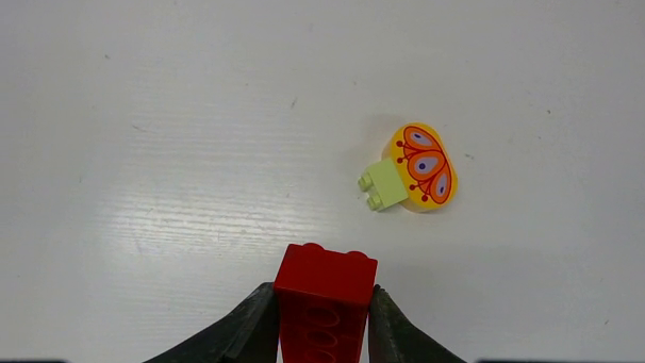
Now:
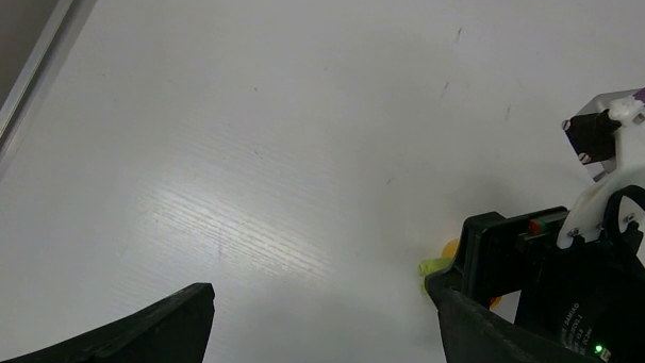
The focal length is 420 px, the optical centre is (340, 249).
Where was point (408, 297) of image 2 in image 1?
[359, 221]
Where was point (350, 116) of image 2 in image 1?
[223, 46]
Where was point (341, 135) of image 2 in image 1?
[220, 72]
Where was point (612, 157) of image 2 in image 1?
moved
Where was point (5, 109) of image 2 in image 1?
out of view
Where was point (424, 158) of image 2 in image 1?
[322, 62]
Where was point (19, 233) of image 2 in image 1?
out of view
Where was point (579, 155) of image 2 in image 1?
moved
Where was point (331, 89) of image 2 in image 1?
[190, 24]
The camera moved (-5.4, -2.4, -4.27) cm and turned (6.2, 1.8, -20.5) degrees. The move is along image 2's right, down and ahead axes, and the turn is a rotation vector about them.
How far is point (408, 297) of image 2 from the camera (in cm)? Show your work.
In image 1: (359, 221)
Lens distortion: small
Without the rotation = (359, 221) rotated by (-6.2, -1.8, 20.5) degrees = (347, 272)
Shift in x = 347 - 408 = -61 px
Pixels from centre = 347 - 340 = 7 px
Depth = (focal length * move right - pixels from centre * move ahead) / shift = (420 * (-5.4) - 7 * (-4.27)) / (-61) = (-2268 - (-29.89)) / (-61) = -2238.11 / (-61) = 36.7 cm
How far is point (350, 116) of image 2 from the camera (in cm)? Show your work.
In image 1: (223, 46)
Lens distortion: small
Without the rotation = (223, 46) rotated by (-6.2, -1.8, 20.5) degrees = (283, 69)
Shift in x = 283 - 350 = -67 px
Pixels from centre = 283 - 340 = -57 px
Depth = (focal length * move right - pixels from centre * move ahead) / shift = (420 * (-5.4) - (-57) * (-4.27)) / (-67) = (-2268 - 243.39) / (-67) = -2511.39 / (-67) = 37.5 cm
